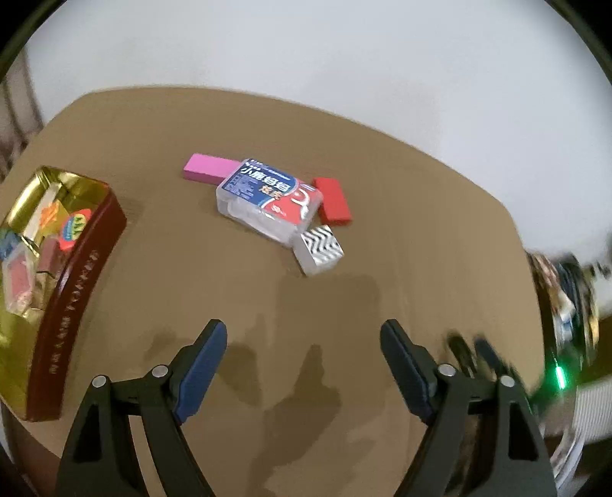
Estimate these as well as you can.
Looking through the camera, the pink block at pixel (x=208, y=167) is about 20 cm away.
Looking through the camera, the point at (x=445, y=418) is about 5 cm away.
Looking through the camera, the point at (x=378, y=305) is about 20 cm away.
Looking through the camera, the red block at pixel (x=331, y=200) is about 22 cm away.
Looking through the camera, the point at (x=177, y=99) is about 26 cm away.
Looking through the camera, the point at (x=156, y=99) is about 26 cm away.
